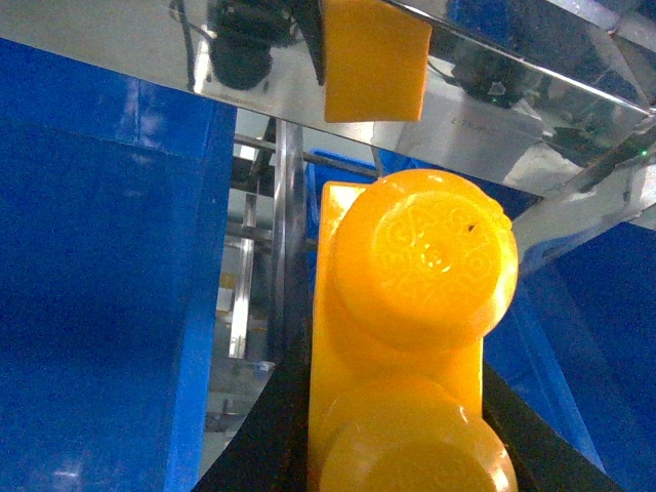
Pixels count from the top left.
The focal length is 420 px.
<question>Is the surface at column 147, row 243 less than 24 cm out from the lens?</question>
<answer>No.</answer>
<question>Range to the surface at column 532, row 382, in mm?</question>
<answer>365 mm.</answer>
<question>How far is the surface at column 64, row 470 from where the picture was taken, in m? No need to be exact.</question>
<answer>0.32 m.</answer>
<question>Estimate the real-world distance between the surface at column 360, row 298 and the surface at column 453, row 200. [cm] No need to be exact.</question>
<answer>2 cm.</answer>
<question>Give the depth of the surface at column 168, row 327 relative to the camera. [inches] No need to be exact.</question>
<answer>16 in.</answer>
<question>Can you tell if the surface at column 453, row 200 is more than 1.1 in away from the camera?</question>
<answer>Yes.</answer>
